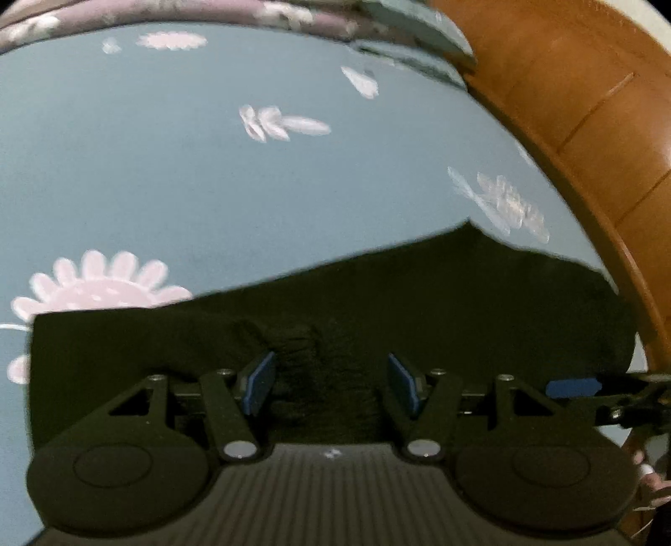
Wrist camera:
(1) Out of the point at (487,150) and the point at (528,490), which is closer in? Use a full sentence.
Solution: Between the point at (487,150) and the point at (528,490), the lens is nearest to the point at (528,490).
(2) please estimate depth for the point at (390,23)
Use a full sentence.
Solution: The z-distance from the camera to the point at (390,23) is 68.7 centimeters.
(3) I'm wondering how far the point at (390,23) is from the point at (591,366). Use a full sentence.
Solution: The point at (390,23) lies at a distance from the point at (591,366) of about 98.8 centimeters.
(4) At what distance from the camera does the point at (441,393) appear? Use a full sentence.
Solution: The camera sees the point at (441,393) at a depth of 9.1 centimeters.
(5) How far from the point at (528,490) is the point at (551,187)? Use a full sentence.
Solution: The point at (551,187) and the point at (528,490) are 83.2 centimeters apart.
